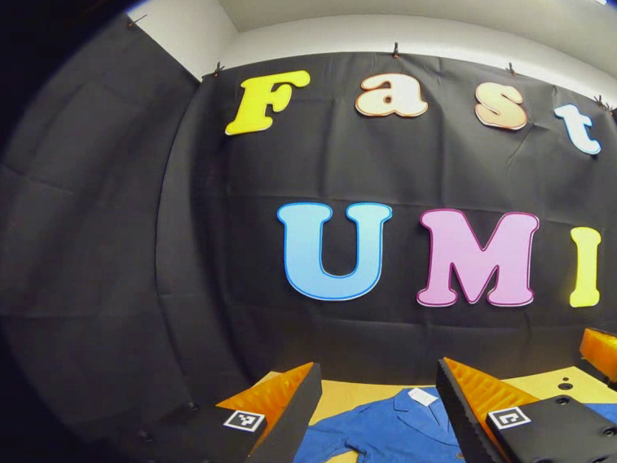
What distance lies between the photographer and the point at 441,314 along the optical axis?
62.6cm

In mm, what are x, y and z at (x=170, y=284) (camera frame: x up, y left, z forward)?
(-187, 486, 793)

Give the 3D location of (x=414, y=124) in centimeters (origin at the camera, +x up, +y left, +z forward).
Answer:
(37.6, -29.4, 67.8)

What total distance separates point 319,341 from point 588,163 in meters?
1.128

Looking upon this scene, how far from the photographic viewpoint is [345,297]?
27.69 inches

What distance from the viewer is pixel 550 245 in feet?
1.705

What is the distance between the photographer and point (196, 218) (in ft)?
2.808

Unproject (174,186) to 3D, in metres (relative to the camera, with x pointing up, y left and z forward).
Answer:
(0.187, 0.490, 0.835)

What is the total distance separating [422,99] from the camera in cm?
67.8

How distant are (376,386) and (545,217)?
0.807 metres

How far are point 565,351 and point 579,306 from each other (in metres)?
0.201

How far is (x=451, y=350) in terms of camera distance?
0.609 m

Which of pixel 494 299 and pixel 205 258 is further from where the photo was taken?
pixel 205 258

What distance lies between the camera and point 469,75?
63.7 centimetres

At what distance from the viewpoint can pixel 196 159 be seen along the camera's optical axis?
0.869m

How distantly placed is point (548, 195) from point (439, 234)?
40.2cm

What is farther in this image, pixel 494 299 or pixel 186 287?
pixel 186 287

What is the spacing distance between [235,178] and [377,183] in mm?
464

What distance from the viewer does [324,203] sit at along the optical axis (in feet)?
2.432

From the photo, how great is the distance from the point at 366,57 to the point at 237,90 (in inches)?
19.68

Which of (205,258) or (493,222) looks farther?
(205,258)
